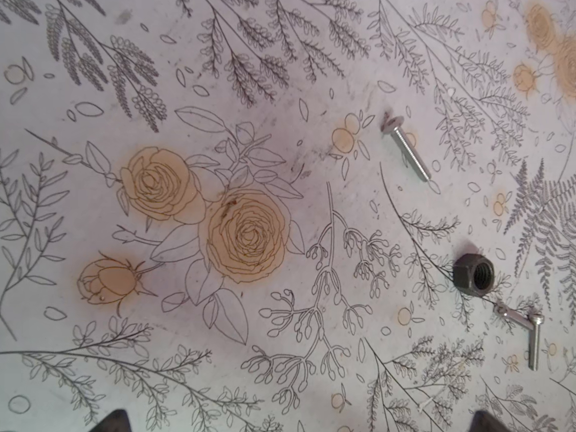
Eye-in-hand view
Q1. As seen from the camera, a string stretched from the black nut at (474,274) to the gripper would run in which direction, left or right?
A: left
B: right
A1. A: left

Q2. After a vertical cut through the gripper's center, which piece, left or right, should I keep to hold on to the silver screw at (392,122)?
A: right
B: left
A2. A: right

